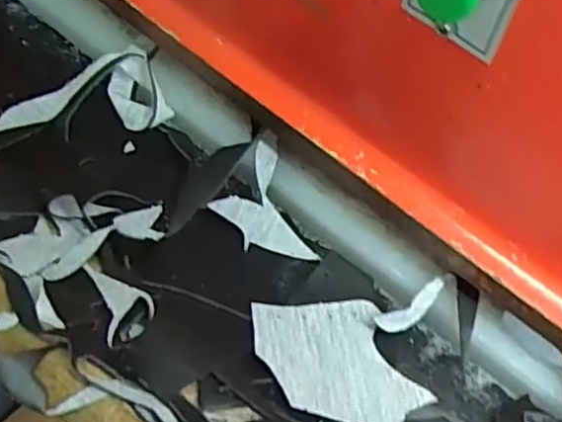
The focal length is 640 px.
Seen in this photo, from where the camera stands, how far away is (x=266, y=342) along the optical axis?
0.458m

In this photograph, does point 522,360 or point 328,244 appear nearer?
point 522,360

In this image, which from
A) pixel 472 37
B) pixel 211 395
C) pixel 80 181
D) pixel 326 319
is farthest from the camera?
pixel 80 181

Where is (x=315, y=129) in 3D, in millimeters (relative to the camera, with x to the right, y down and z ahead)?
(26, -58, 478)

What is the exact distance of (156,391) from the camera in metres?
0.413

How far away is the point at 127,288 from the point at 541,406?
0.313 m

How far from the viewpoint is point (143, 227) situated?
50.7 cm

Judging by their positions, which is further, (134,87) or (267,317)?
(134,87)

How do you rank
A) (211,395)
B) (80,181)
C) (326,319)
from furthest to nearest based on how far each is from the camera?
(80,181) → (326,319) → (211,395)

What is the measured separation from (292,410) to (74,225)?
0.733 feet

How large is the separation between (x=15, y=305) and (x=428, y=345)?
0.299 metres

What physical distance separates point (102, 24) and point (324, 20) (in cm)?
21.0

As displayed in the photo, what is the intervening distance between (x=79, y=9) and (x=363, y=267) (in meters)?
0.353

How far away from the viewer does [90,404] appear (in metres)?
0.391

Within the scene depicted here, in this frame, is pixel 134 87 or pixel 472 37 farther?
pixel 134 87

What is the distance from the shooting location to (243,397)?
436 millimetres

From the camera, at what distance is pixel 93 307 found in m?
0.450

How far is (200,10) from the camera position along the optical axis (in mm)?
516

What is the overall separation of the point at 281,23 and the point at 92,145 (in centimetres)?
18.7

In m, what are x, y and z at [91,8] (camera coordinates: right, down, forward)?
(-0.170, -0.179, 0.602)

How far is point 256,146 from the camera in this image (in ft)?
1.733

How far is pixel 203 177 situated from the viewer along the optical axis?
53.5 centimetres

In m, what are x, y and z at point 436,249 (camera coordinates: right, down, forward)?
(0.113, 0.029, 0.457)
